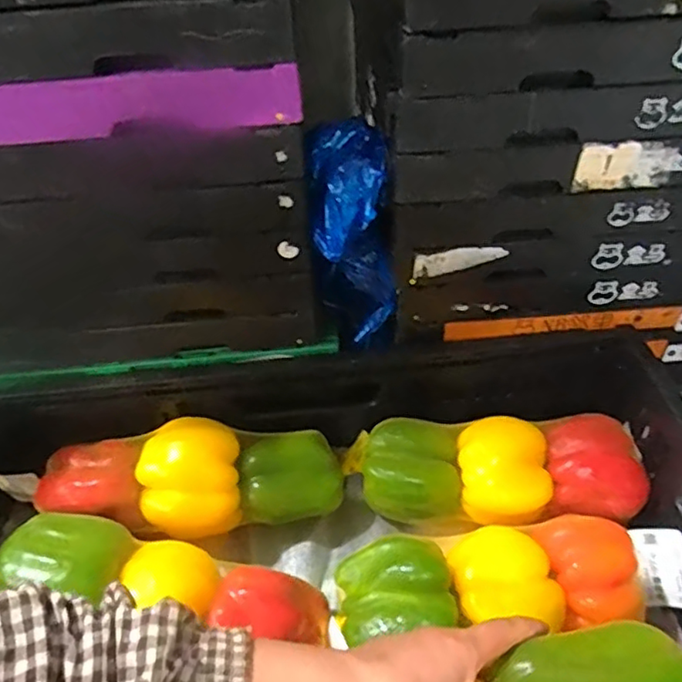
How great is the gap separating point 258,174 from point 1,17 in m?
0.172

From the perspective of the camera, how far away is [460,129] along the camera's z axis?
16.29 inches

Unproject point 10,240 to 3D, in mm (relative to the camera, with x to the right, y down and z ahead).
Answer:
(-255, -78, 463)

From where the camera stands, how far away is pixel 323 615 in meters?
0.467

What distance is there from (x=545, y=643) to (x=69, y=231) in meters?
0.436

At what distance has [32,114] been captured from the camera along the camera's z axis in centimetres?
38.8

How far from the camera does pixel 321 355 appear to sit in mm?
532

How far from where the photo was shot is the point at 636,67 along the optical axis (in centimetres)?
39.4

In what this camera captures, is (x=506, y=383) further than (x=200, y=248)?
Yes

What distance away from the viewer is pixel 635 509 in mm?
495

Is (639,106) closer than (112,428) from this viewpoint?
Yes

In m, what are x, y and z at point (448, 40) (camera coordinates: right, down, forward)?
(0.068, -0.189, 0.377)

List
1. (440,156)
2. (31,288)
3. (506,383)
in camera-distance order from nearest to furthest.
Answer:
(440,156) → (31,288) → (506,383)

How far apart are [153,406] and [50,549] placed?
139 millimetres

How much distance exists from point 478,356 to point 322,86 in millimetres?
435

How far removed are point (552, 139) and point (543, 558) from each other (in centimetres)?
30.7

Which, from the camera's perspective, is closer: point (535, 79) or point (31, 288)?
point (535, 79)

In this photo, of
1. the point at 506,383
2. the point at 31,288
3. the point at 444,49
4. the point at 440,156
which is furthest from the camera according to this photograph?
the point at 506,383

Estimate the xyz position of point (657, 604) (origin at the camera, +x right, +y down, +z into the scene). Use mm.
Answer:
(253, 210, 478)

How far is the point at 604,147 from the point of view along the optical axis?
16.96 inches

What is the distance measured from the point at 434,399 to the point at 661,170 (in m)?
0.268

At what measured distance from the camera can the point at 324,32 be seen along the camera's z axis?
0.722 m

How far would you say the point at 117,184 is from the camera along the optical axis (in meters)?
0.421
